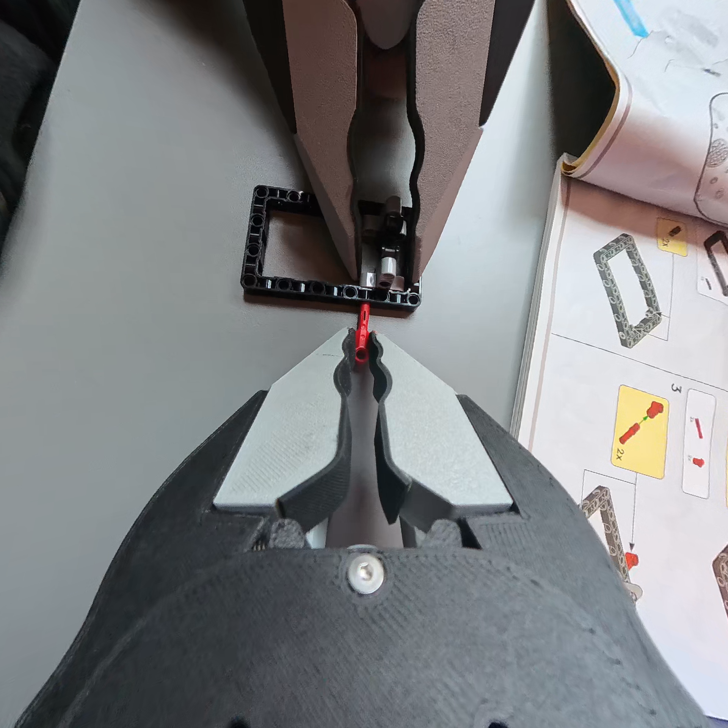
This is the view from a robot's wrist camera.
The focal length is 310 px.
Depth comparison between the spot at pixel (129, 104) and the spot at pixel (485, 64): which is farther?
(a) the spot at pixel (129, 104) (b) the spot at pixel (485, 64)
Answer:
a
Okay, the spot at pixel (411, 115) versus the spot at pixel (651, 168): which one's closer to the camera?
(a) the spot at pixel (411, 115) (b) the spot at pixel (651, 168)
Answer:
a
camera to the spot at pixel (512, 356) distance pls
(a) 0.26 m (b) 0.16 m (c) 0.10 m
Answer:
b
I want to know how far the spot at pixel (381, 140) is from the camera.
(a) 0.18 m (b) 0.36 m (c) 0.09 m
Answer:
a
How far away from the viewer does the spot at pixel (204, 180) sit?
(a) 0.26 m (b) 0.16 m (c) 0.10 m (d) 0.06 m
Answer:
b
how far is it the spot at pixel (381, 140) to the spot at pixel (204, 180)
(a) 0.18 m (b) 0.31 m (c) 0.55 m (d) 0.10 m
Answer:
d
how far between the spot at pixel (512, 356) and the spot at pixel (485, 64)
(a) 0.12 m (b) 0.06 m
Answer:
a
